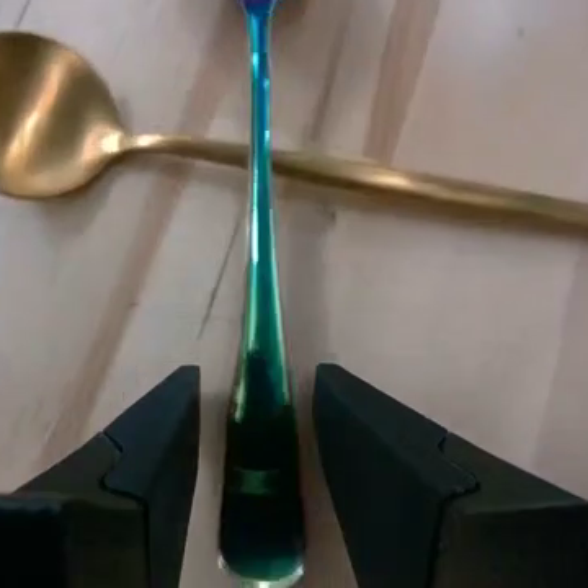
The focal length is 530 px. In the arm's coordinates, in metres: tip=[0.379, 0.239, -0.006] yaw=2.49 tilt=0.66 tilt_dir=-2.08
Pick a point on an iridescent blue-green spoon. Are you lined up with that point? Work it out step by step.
Iridescent blue-green spoon: pixel (257, 311)
Spot straight below the gripper: (266, 391)
Offset right in the image ~ -0.002 m
Offset up in the image ~ 0.015 m
Image right, in the arm's axes = (cos(yaw), sin(yaw)) = (cos(2.49), sin(2.49)) = (-0.795, 0.606)
Image up, in the arm's axes = (-sin(yaw), cos(yaw)) = (-0.606, -0.795)
Move = offset right * image right + offset up * image up = -0.002 * (-0.795, 0.606) + 0.015 * (-0.606, -0.795) = (-0.007, -0.013) m
New position = tip + move = (0.379, 0.239) + (-0.007, -0.013) = (0.372, 0.226) m
Distance to move = sqrt((-0.007)**2 + (-0.013)**2) = 0.015 m
Lined up (within 0.02 m)? 0.015 < 0.02, so yes
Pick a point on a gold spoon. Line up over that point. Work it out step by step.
Gold spoon: pixel (231, 155)
Spot straight below the gripper: (266, 391)
Offset right in the image ~ -0.007 m
Offset up in the image ~ 0.054 m
Image right, in the arm's axes = (cos(yaw), sin(yaw)) = (cos(2.49), sin(2.49)) = (-0.795, 0.606)
Image up, in the arm's axes = (-sin(yaw), cos(yaw)) = (-0.606, -0.795)
Move = offset right * image right + offset up * image up = -0.007 * (-0.795, 0.606) + 0.054 * (-0.606, -0.795) = (-0.027, -0.047) m
New position = tip + move = (0.379, 0.239) + (-0.027, -0.047) = (0.352, 0.192) m
Distance to move = sqrt((-0.027)**2 + (-0.047)**2) = 0.054 m
Lined up before moving (within 0.02 m)? 0.054 >= 0.02, so no
